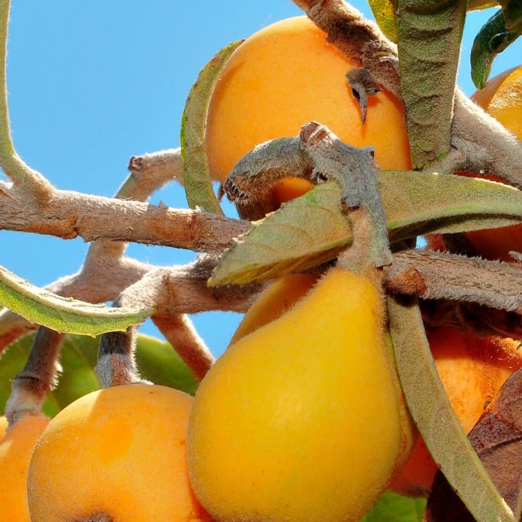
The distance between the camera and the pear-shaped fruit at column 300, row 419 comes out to 251 millimeters.
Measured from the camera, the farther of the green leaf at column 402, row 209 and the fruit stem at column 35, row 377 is the fruit stem.
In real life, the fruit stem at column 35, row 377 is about 24 millimeters long.
